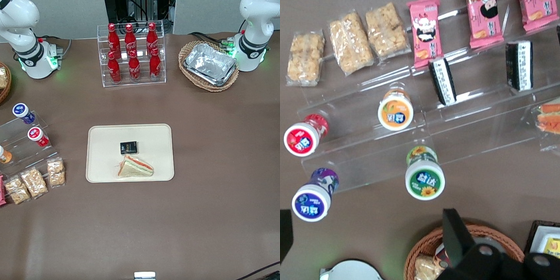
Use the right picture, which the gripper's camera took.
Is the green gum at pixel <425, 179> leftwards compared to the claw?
no
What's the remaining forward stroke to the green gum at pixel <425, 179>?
195mm
